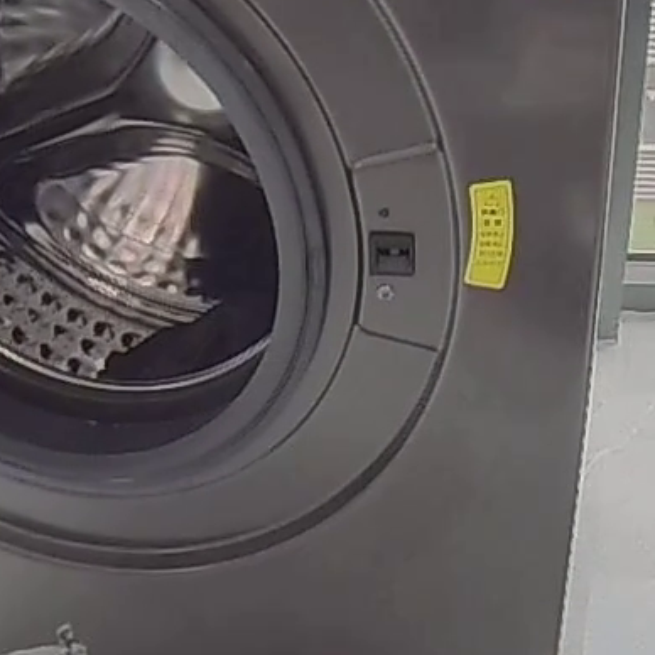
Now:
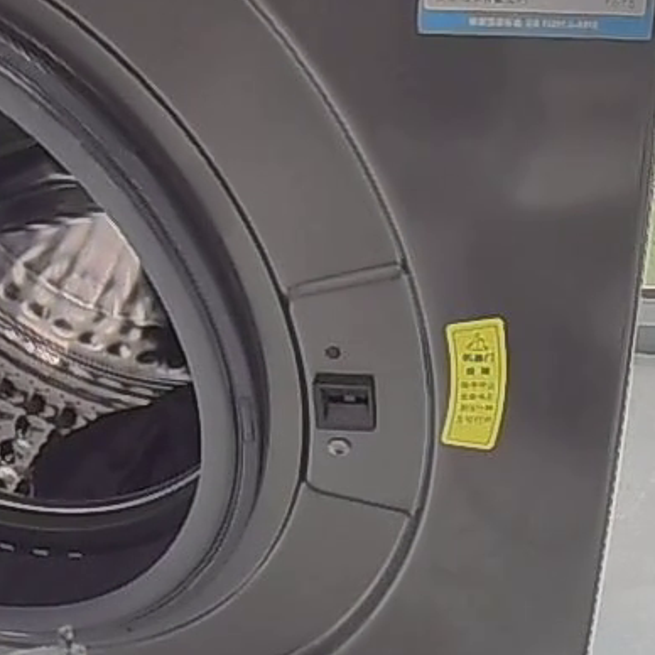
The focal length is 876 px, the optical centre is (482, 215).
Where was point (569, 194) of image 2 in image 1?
[550, 101]
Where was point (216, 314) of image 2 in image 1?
[297, 178]
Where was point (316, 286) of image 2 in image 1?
[373, 160]
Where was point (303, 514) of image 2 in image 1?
[353, 353]
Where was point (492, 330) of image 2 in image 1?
[502, 189]
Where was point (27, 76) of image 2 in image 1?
[168, 2]
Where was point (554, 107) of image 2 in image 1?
[547, 23]
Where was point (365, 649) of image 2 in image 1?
[399, 476]
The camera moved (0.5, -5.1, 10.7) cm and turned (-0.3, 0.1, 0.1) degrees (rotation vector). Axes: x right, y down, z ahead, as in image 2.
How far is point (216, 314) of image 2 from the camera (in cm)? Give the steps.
Same point in image 1: (297, 178)
Lens distortion: too large to triangulate
Estimated depth ≈ 28.7 cm
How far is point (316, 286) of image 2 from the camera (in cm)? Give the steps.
Same point in image 1: (373, 160)
Lens distortion: small
With the camera's turn undone = (373, 160) rotated by (0.3, -0.1, -0.1) degrees = (371, 156)
Disparity in y = 156 - 286 = -130 px
Pixels from centre = 156 - 215 = -59 px
Depth = (focal length × move down - pixels from centre × move ahead) / disparity = (876 × (-5.1) - (-59) × 10.7) / (-130) = (-4467.6 - (-631.3)) / (-130) = -3836.3 / (-130) = 29.5 cm
